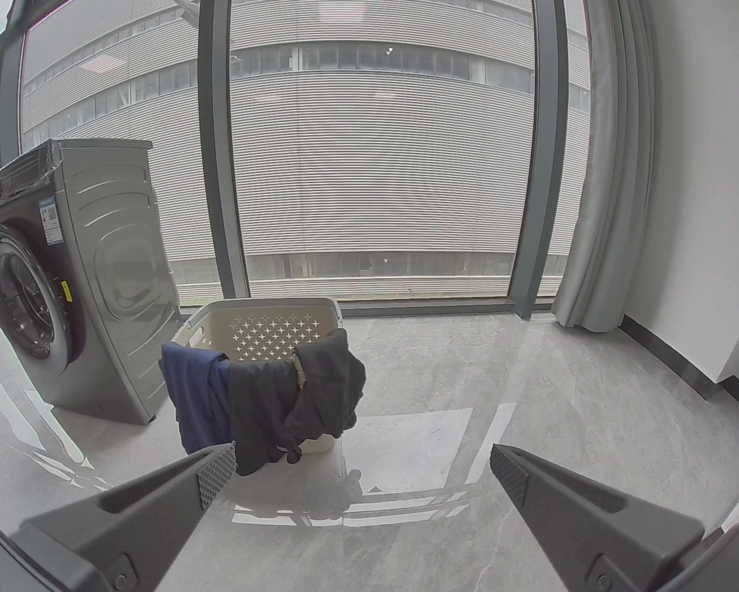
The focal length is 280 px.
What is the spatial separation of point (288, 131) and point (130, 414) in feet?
3.987

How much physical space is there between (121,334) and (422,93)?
1423mm

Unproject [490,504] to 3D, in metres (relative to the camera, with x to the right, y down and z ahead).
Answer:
(0.294, 0.488, 0.523)

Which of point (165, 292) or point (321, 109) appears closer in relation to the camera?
point (165, 292)

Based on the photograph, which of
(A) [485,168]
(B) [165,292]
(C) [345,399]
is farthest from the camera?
(A) [485,168]

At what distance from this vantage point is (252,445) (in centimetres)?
52.7

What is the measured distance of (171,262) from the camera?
1208mm

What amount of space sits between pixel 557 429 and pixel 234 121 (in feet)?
5.519

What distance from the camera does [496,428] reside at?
73.9cm

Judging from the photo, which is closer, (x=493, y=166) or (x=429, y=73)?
(x=429, y=73)

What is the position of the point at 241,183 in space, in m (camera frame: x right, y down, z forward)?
(-0.571, -0.512, 1.122)

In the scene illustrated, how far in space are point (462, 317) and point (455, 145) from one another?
83.2 centimetres

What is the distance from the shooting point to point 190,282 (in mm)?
1266

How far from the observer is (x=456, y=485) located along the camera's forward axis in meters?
0.577

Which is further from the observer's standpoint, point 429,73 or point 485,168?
point 485,168

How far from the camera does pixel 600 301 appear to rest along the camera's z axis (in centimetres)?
113.3

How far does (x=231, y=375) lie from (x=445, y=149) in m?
1.227

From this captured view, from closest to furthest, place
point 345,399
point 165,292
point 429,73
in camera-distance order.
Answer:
point 345,399, point 165,292, point 429,73

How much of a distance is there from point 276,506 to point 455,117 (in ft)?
5.059

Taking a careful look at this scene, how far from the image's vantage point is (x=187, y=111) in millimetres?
918

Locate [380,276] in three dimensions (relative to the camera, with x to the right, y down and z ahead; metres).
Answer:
(0.054, -0.099, 1.387)

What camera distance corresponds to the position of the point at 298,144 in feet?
3.568

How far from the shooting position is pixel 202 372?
0.468 meters
